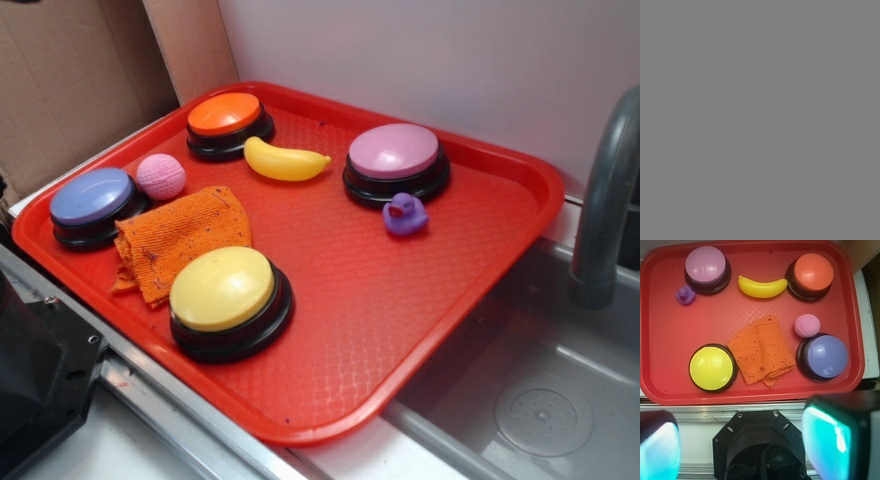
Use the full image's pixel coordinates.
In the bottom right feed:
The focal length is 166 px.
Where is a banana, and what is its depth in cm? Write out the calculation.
Position in the image: (762, 286)
Edges: (738, 286), (785, 289)
Span in the image = √((785 − 738)² + (289 − 286)²) = 47 px
Actual span ≈ 8.4 cm
Distance = focal length × actual span ÷ span in the image = 166 × 8.4 ÷ 47 = 29.7 cm
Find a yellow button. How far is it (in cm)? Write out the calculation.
Position in the image: (711, 368)
Edges: (689, 368), (733, 368)
Span in the image = 733 − 689 = 44 px
Actual span ≈ 7.1 cm
Distance = focal length × actual span ÷ span in the image = 166 × 7.1 ÷ 44 = 26.8 cm
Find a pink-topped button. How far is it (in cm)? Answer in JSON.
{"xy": [706, 267], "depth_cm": 28.6}
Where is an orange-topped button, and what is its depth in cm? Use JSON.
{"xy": [811, 274], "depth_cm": 27.3}
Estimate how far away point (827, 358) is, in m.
0.27
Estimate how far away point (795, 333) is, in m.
0.30
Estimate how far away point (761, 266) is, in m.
0.31
